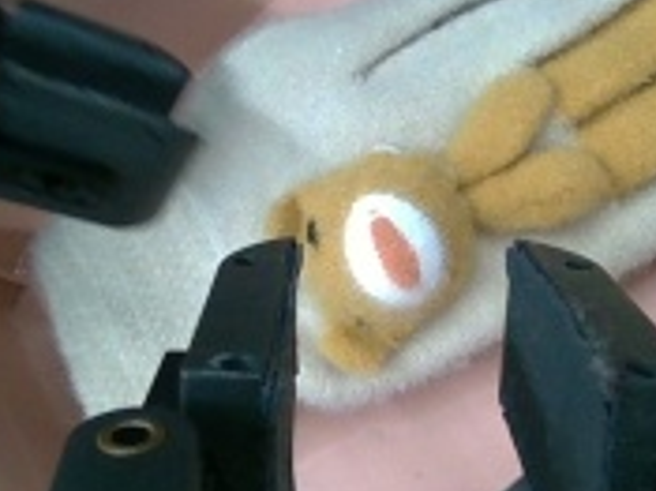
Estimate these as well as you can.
(1) How far off is the cream knit glove near (504,20) from whoever took this picture? Reply in plain English.
Solution: Looks like 7.6 inches.
(2) How far away does the point at (129,174) sit from the point where this was shot? Reply in plain English.
Solution: Depth: 6.2 inches.
(3) How far does the cream knit glove near (504,20) sit from the point at (103,365)? Reply in plain English.
Solution: roughly 5.0 inches
(4) need distance the point at (594,309) to the point at (148,185)
Reply in plain English.
Solution: Around 3.9 inches, point to point.
(5) Find the depth of the point at (444,129). Reply in plain English.
Solution: Close to 7.3 inches.
(6) The point at (129,174) to the point at (444,129), how far? Reply in plain English.
Solution: Somewhere around 2.8 inches.
